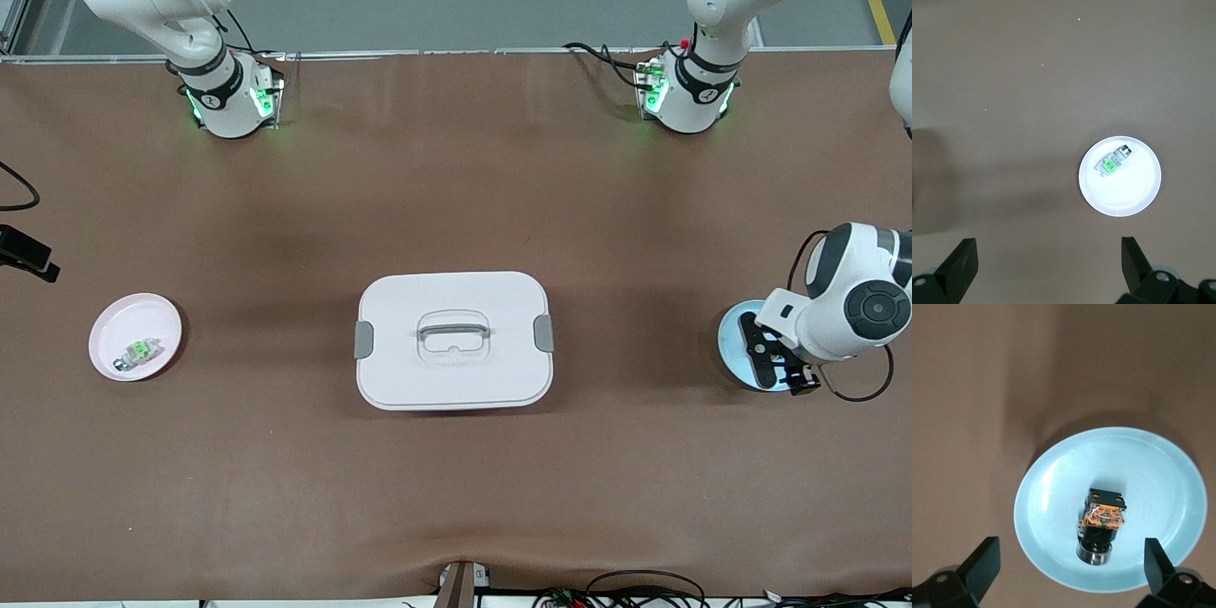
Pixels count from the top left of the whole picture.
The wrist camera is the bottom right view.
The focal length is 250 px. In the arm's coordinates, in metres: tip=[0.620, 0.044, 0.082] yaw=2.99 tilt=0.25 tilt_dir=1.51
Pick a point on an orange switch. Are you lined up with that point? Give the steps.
Orange switch: at (1102, 522)
Where the gripper would land: (1075, 496)
Error right in the picture ≈ 0.024 m
Error up in the picture ≈ -0.013 m
Picture right, in the arm's axes = (cos(yaw), sin(yaw)) = (cos(2.99), sin(2.99)) = (-0.989, 0.151)
Picture up, in the arm's axes = (-sin(yaw), cos(yaw)) = (-0.151, -0.989)
Move = error right × picture right + error up × picture up = 0.024 × (-0.989, 0.151) + (-0.013) × (-0.151, -0.989) = (-0.022, 0.016) m
New position = tip + move = (0.620, 0.044) + (-0.022, 0.016) = (0.598, 0.060) m
Length of the move = √((-0.022)² + 0.016²) = 0.027 m
Lined up (within 0.02 m)? 0.027 ≥ 0.02, so no
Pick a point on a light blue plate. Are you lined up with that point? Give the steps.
Light blue plate: at (1156, 471)
Where the gripper would land: (1075, 496)
Error right in the picture ≈ 0.076 m
Error up in the picture ≈ 0.024 m
Picture right, in the arm's axes = (cos(yaw), sin(yaw)) = (cos(2.99), sin(2.99)) = (-0.989, 0.151)
Picture up, in the arm's axes = (-sin(yaw), cos(yaw)) = (-0.151, -0.989)
Move = error right × picture right + error up × picture up = 0.076 × (-0.989, 0.151) + 0.024 × (-0.151, -0.989) = (-0.079, -0.012) m
New position = tip + move = (0.620, 0.044) + (-0.079, -0.012) = (0.541, 0.032) m
Length of the move = √((-0.079)² + (-0.012)²) = 0.080 m
Lined up (within 0.02 m)? 0.080 ≥ 0.02, so no
